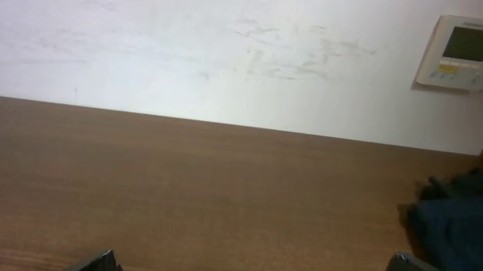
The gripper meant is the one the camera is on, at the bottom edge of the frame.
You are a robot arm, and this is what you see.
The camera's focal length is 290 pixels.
Do I correct left or right to get aligned with the navy garment near (478, 232)? Format: JSON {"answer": "right"}
Quick one: depth of the navy garment near (478, 232) in millimeters? Format: JSON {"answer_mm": 361}
